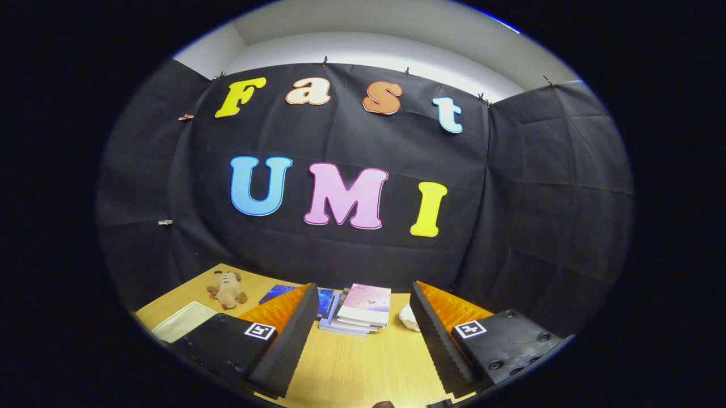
Of the point at <291, 107> and the point at <398, 318>, the more distant from the viewpoint is the point at <291, 107>.
The point at <216, 242> lies at roughly 78.9 cm from the camera.
The estimated depth of the small plush toy at <227, 289> from the camera is 48.9 cm.
The distance separating the small plush toy at <227, 289> and the point at <243, 114> is roughly 103.9 cm.
The z-distance from the camera to the point at <440, 101> is 84.2 cm.
